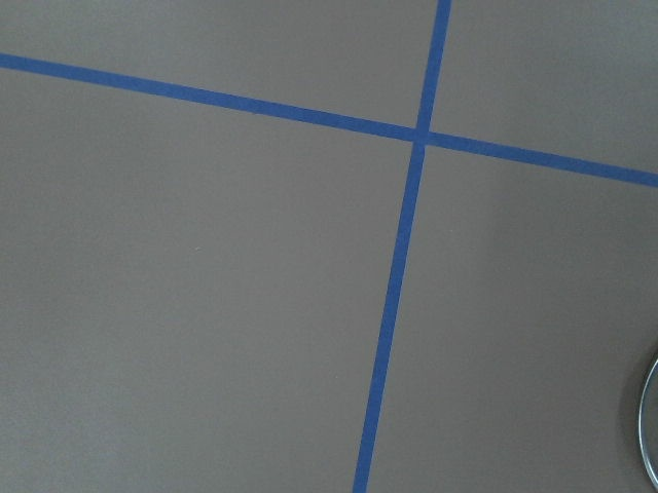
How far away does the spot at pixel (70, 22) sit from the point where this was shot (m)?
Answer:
Its depth is about 0.345 meters.
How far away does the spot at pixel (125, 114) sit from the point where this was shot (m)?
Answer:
Its depth is about 0.346 meters.
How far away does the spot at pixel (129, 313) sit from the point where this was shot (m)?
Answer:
Its depth is about 0.346 meters.
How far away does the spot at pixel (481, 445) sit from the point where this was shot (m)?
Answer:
Its depth is about 0.352 meters.
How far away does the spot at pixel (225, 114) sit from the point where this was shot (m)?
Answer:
Its depth is about 0.348 meters.
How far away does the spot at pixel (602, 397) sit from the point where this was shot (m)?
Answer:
Its depth is about 0.354 meters.
